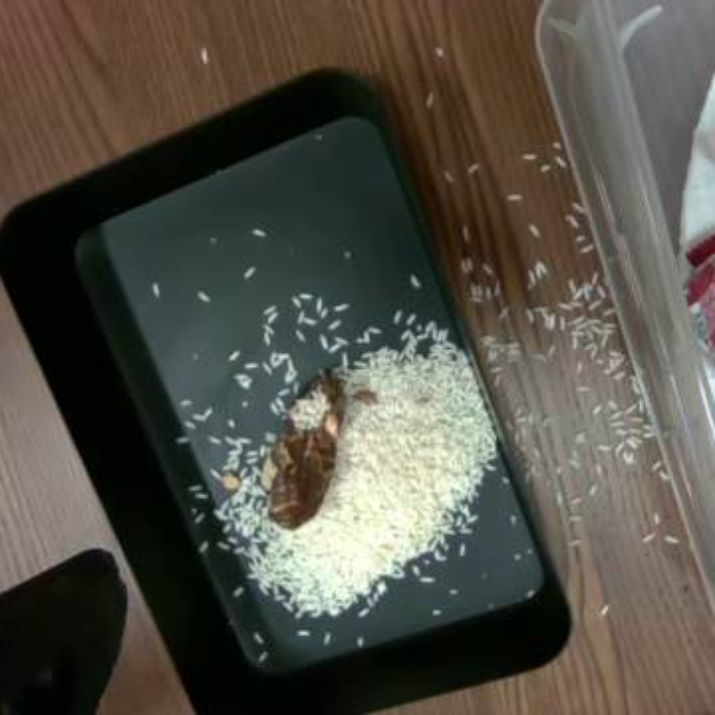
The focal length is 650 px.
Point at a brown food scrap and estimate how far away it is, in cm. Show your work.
Pixel: (302, 459)
Endpoints: (278, 447), (335, 456)
Span in the image = sqrt((335 - 278)^2 + (456 - 447)^2) = 58 px
Actual span ≈ 2.6 cm
Depth = focal length * actual span / span in the image = 650 * 2.6 / 58 = 29.1 cm
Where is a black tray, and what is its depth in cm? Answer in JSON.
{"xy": [285, 169], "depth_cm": 29.6}
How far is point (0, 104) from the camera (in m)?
0.309
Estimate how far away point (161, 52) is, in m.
0.297
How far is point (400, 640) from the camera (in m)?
0.328
